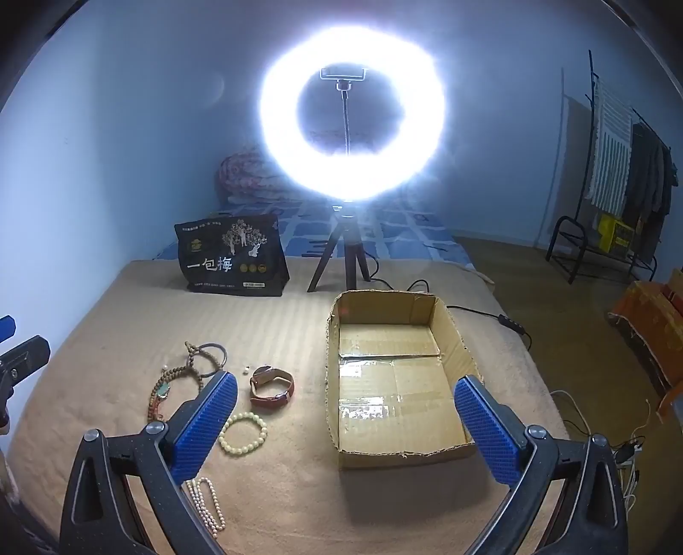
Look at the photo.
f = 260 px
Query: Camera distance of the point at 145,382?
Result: ~0.313 metres
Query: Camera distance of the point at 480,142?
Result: ~1.348 metres
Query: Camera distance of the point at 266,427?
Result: ~0.283 metres
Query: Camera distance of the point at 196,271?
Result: ~0.505 metres
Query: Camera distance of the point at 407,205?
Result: ~1.159 metres
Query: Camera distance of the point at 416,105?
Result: ~0.293 metres
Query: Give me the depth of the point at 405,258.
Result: ~0.686 metres
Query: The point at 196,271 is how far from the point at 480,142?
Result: ~1.772 metres
